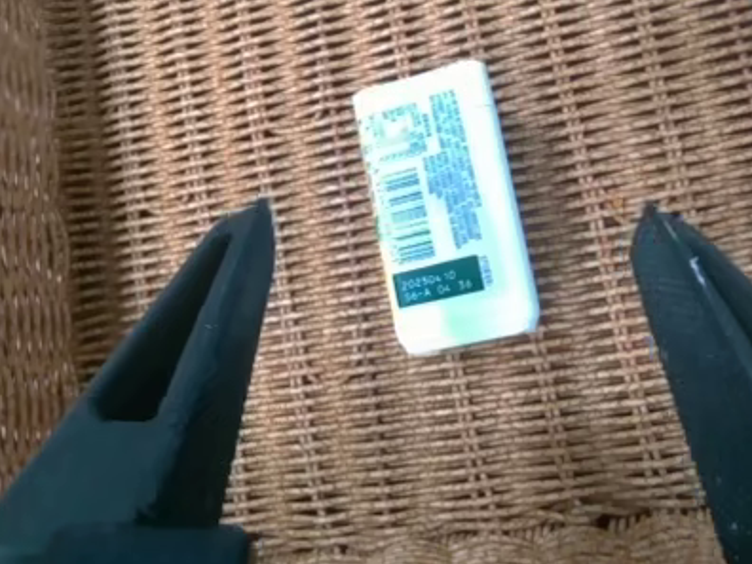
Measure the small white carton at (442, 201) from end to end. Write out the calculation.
Real span ~ 7.9 cm
Edges: (416, 77), (473, 345)
Span in pixels = sqrt((473 - 416)**2 + (345 - 77)**2) = 274 px
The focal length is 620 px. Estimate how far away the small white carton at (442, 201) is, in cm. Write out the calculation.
Distance from the camera = focal length * real span / span in pixels = 620 * 7.9 / 274 = 17.9 cm
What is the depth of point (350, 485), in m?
0.218
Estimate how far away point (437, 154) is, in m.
0.179
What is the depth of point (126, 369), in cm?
8.4
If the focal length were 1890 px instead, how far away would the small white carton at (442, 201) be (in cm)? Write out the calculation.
Distance from the camera = focal length * real span / span in pixels = 1890 * 7.9 / 274 = 54.5 cm
